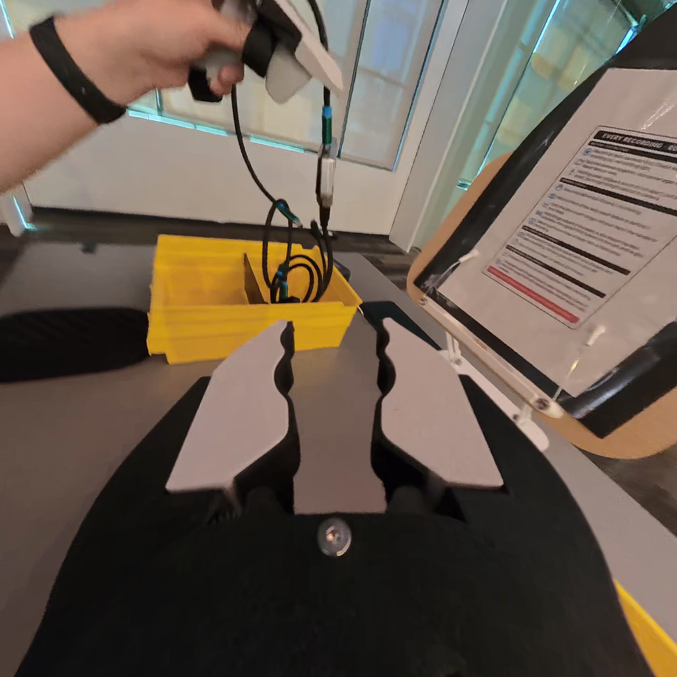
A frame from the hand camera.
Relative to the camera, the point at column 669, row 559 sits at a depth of 339 mm.
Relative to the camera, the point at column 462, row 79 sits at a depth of 2629 mm.
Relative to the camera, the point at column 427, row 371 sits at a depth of 95 mm.
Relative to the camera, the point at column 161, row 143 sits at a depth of 2181 mm.
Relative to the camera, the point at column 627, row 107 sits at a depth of 284 mm.
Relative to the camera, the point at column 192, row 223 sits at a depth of 2607 mm.
